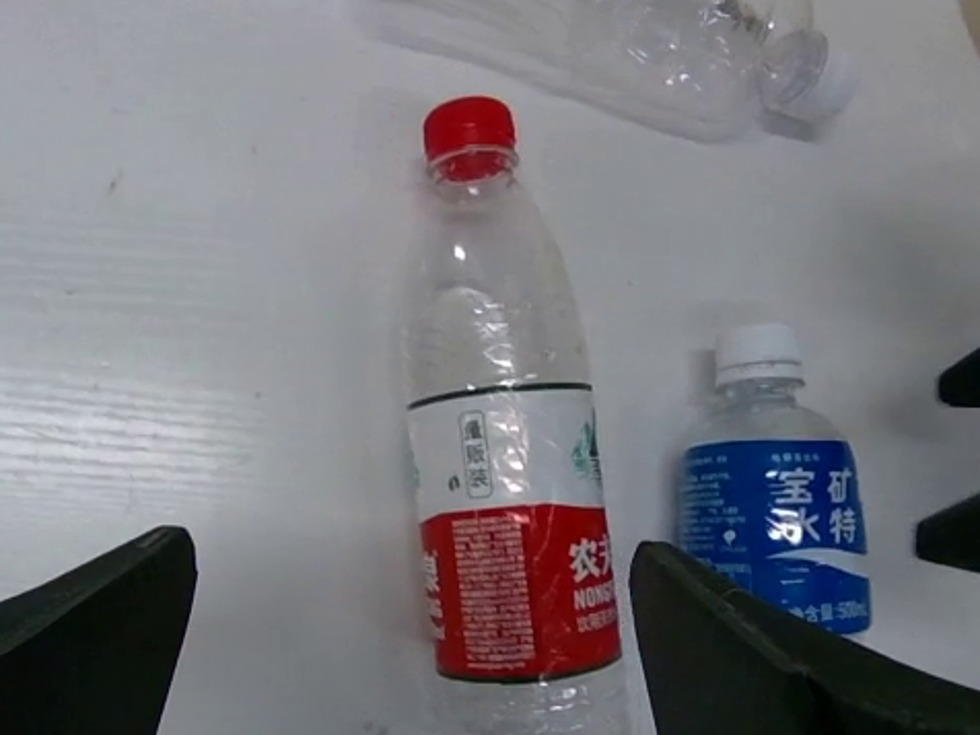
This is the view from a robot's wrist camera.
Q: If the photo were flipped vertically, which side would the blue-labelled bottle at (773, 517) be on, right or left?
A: right
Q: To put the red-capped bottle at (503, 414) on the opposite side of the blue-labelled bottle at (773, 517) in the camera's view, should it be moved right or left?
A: right
